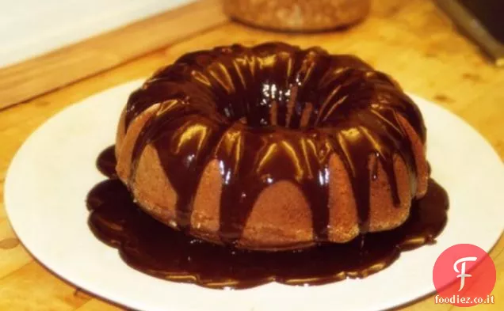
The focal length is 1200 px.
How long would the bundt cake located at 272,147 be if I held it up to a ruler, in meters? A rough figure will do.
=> 0.25 meters
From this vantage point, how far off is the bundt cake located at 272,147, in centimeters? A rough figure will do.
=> 93 centimeters
